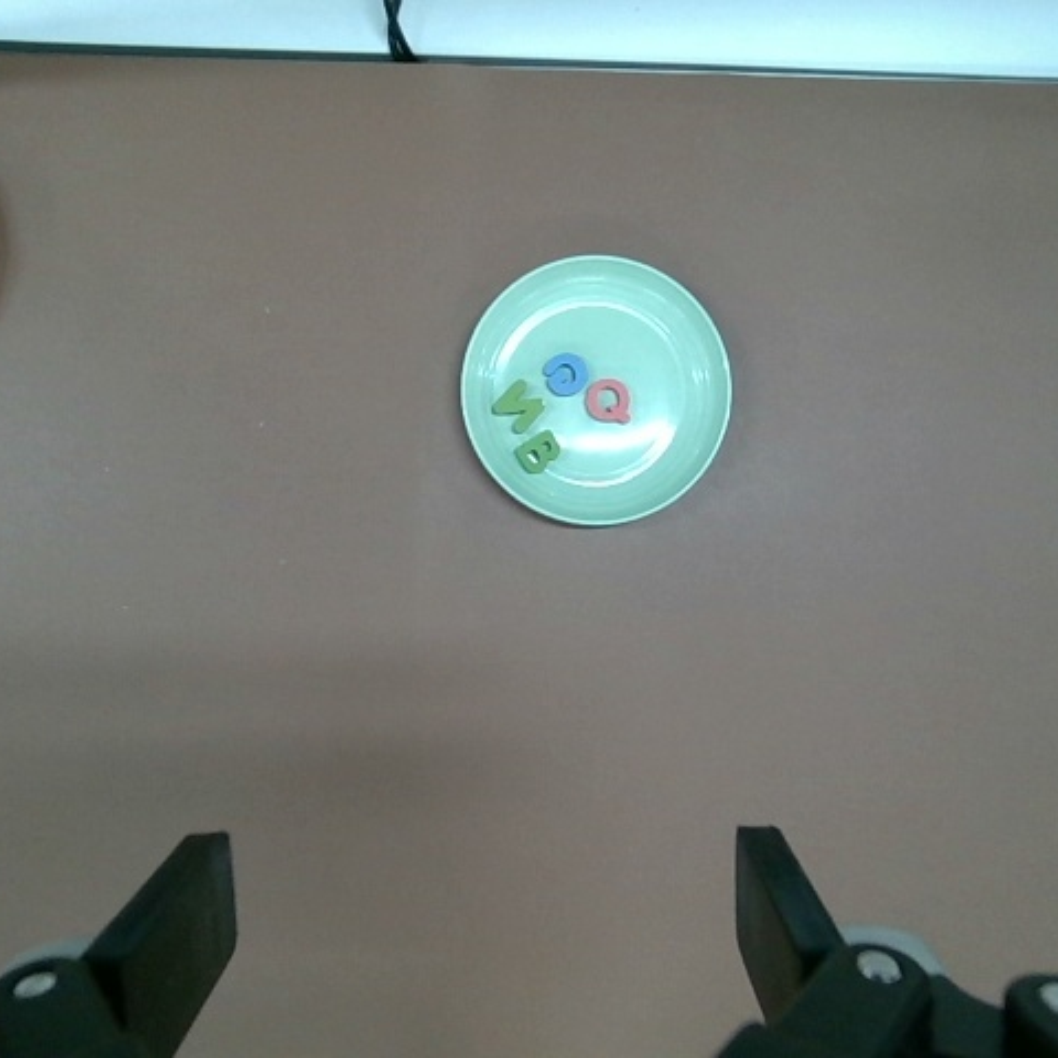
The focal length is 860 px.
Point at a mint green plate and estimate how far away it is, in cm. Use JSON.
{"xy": [602, 325], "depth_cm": 63.9}
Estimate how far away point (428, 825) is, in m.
0.639
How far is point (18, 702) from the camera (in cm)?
63.7
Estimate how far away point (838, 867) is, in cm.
64.2
